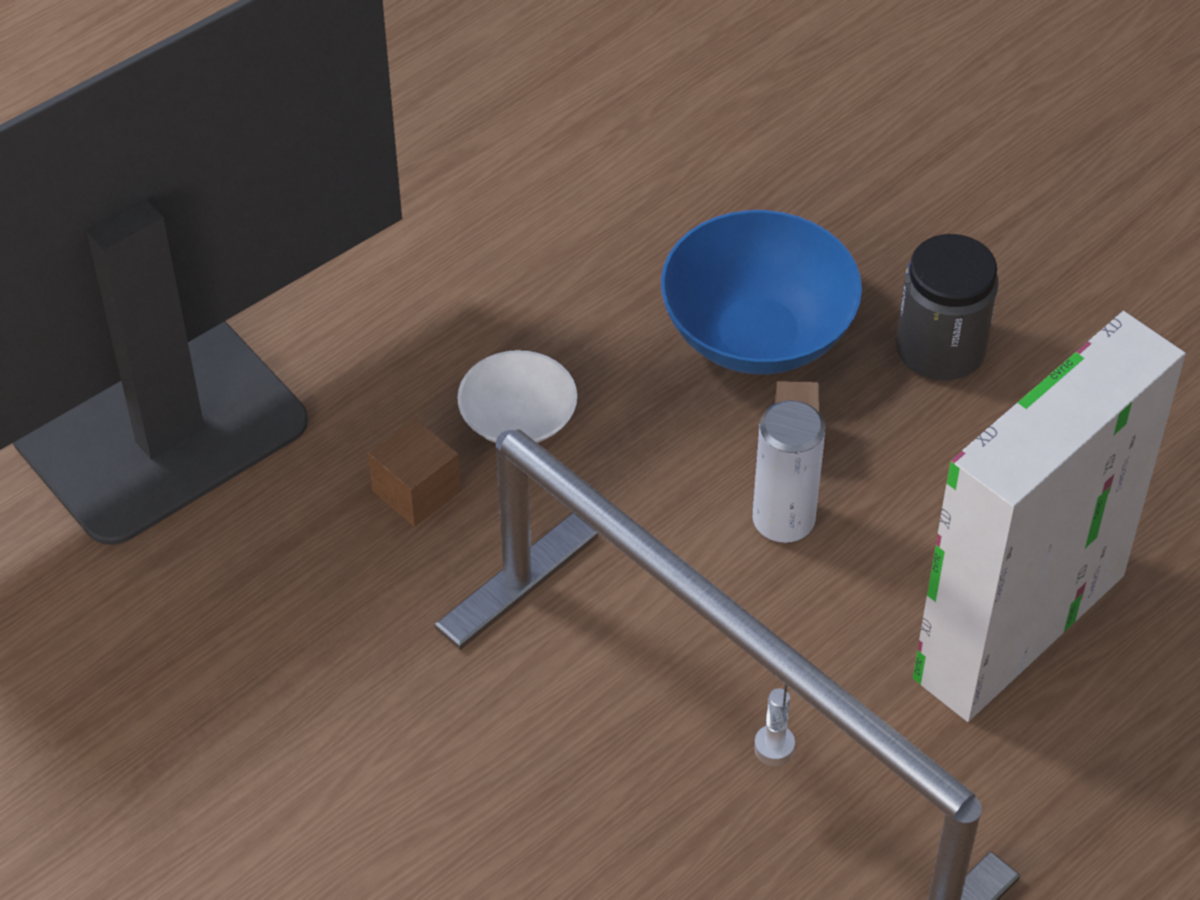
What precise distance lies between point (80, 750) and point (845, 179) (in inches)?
35.22

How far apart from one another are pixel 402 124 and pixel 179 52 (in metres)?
0.54

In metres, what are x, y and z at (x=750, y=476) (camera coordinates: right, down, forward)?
(0.129, 0.023, 2.253)

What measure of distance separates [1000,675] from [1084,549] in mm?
123

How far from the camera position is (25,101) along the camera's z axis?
252.7cm

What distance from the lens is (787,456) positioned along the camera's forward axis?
2.11 meters

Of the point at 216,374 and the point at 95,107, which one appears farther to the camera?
the point at 216,374

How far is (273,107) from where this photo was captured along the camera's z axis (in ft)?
6.89

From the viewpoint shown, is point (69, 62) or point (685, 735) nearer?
point (685, 735)

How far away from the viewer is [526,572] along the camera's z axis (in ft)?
7.07

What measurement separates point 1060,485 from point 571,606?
0.45 m

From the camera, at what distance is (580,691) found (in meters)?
2.12

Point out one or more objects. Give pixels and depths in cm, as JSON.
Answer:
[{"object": "box", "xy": [1044, 513], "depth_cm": 193.1}, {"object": "bowl", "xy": [760, 290], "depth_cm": 237.3}]

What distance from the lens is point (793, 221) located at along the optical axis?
2.35 m

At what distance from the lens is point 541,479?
78.87 inches

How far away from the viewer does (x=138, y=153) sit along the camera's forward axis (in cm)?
203.2

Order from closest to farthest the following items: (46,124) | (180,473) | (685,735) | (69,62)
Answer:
(46,124) → (685,735) → (180,473) → (69,62)

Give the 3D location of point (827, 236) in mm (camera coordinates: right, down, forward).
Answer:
(203, -190, 2338)
